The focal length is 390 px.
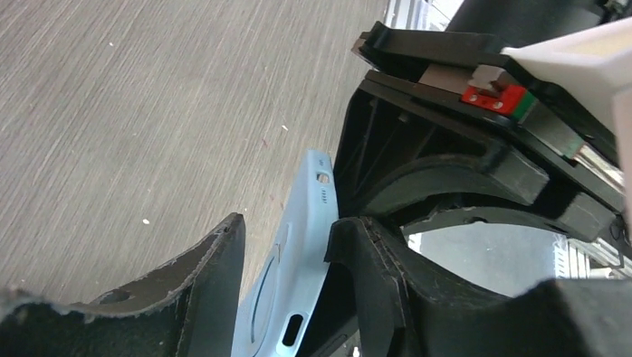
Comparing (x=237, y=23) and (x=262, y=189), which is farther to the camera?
(x=237, y=23)

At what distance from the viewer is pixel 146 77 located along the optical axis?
0.376 m

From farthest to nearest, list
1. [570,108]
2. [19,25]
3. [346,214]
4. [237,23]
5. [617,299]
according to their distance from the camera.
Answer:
[237,23]
[19,25]
[346,214]
[570,108]
[617,299]

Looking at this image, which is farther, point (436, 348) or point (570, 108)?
point (570, 108)

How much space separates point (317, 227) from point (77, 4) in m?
0.357

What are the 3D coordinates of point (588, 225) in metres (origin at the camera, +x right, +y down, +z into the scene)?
(0.083, 0.014, 0.120)

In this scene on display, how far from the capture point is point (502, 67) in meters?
0.102

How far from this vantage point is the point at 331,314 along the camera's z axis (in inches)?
6.14

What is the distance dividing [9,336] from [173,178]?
35.1cm

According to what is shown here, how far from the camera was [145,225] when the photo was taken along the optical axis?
34.1 cm

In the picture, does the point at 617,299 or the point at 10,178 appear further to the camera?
the point at 10,178

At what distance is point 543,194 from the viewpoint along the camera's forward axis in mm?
121

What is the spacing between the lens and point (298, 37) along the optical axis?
50.3 centimetres

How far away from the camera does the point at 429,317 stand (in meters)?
0.061

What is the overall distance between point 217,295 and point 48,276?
0.268m

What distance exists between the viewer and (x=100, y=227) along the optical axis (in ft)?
1.056

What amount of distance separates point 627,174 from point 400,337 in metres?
0.051

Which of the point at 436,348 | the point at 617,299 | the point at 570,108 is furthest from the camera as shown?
the point at 570,108

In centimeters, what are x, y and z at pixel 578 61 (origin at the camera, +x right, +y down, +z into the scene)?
(5.5, -2.5, 8.2)

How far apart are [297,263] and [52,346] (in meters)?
0.107

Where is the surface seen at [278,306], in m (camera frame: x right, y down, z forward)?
(-0.014, 0.049, 0.150)

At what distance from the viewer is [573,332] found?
0.035m

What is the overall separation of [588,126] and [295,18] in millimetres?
462
